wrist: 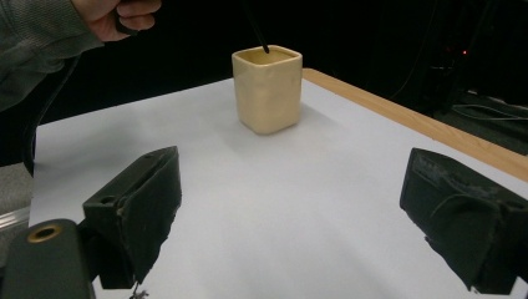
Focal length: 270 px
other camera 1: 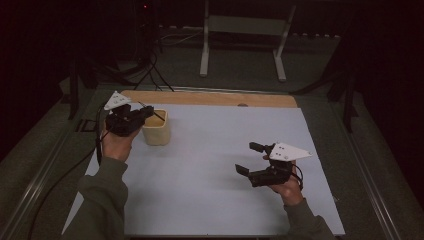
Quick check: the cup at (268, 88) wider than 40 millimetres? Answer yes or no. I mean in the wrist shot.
yes
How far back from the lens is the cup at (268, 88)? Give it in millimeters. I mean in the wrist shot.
~363 millimetres
